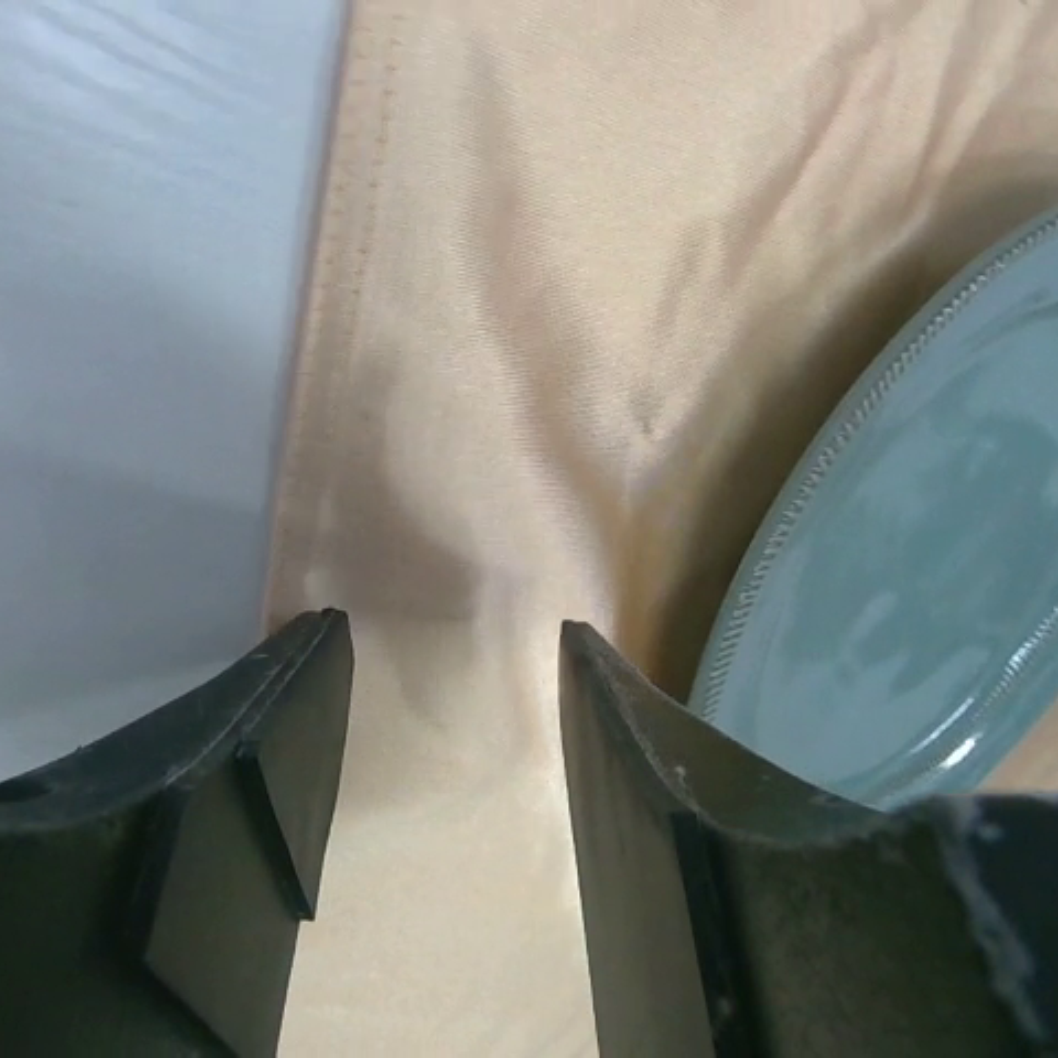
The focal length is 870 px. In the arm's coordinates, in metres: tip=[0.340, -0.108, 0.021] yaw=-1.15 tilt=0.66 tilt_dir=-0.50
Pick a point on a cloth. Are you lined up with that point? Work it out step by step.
Cloth: at (631, 230)
Going straight down, the gripper lands at: (416, 592)
Offset right in the picture ≈ 0.044 m
Offset up in the picture ≈ 0.061 m
Picture right, in the arm's axes = (cos(yaw), sin(yaw)) = (cos(-1.15), sin(-1.15)) = (0.408, -0.913)
Picture up, in the arm's axes = (-sin(yaw), cos(yaw)) = (0.913, 0.408)
Move = offset right × picture right + offset up × picture up = 0.044 × (0.408, -0.913) + 0.061 × (0.913, 0.408) = (0.074, -0.015) m
Goal = tip + move = (0.340, -0.108) + (0.074, -0.015) = (0.414, -0.123) m
Length of the move = √(0.074² + (-0.015)²) = 0.076 m
Lined up (within 0.02 m)? 0.076 ≥ 0.02, so no
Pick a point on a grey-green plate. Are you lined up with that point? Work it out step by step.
Grey-green plate: at (968, 519)
Going straight down, the gripper lands at: (416, 592)
Offset right in the picture ≈ 0.177 m
Offset up in the picture ≈ -0.030 m (measured in the arm's xy plane; from this camera angle, the point appears above the landing spot)
Picture right, in the arm's axes = (cos(yaw), sin(yaw)) = (cos(-1.15), sin(-1.15)) = (0.408, -0.913)
Picture up, in the arm's axes = (-sin(yaw), cos(yaw)) = (0.913, 0.408)
Move = offset right × picture right + offset up × picture up = 0.177 × (0.408, -0.913) + (-0.030) × (0.913, 0.408) = (0.045, -0.174) m
Goal = tip + move = (0.340, -0.108) + (0.045, -0.174) = (0.385, -0.282) m
Length of the move = √(0.045² + (-0.174)²) = 0.180 m
Lined up (within 0.02 m)? 0.180 ≥ 0.02, so no
